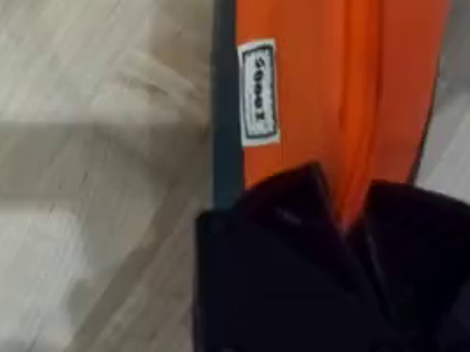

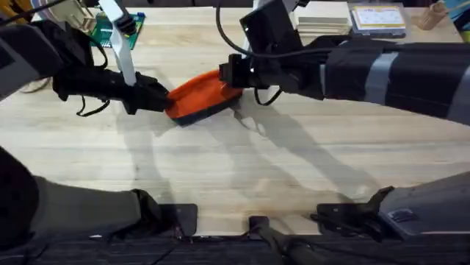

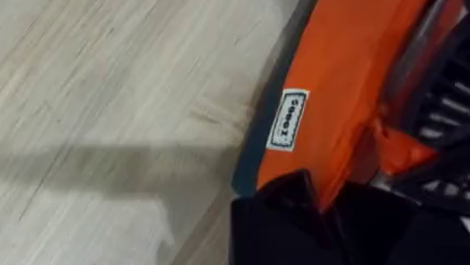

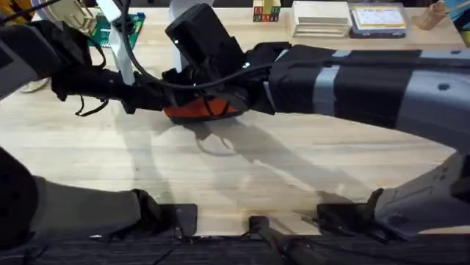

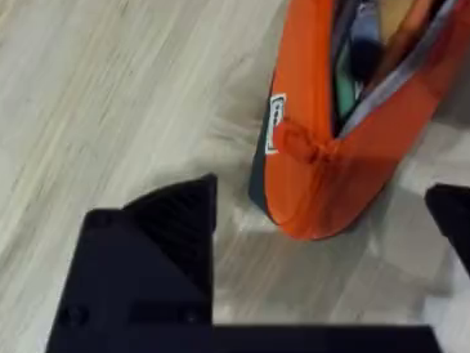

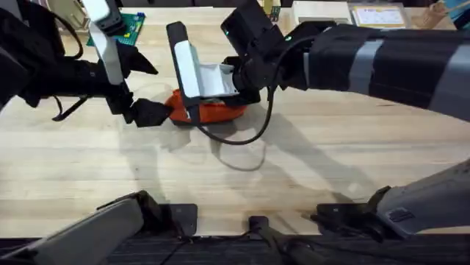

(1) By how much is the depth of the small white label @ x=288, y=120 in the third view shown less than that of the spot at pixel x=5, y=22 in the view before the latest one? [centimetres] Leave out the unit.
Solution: 14.9
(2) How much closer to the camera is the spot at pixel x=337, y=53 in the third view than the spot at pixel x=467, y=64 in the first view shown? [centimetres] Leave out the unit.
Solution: 9.8
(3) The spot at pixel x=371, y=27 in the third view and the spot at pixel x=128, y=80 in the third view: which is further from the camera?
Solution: spot at pixel x=128, y=80 in the third view
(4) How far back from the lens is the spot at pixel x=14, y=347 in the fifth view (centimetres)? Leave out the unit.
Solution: 34.0
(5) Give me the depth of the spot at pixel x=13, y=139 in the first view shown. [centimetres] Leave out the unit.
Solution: 24.3
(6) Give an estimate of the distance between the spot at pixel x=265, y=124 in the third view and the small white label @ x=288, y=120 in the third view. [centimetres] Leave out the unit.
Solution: 5.6
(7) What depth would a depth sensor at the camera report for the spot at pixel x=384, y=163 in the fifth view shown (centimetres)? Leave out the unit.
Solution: 28.2
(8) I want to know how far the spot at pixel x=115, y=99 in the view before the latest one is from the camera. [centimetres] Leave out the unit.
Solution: 34.8
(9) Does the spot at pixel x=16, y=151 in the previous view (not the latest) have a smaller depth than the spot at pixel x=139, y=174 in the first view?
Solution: no
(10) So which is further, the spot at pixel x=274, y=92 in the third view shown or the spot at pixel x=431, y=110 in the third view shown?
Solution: spot at pixel x=274, y=92 in the third view shown
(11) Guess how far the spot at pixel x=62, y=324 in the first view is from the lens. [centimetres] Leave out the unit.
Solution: 24.5
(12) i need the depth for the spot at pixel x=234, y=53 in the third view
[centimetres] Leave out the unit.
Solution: 27.5
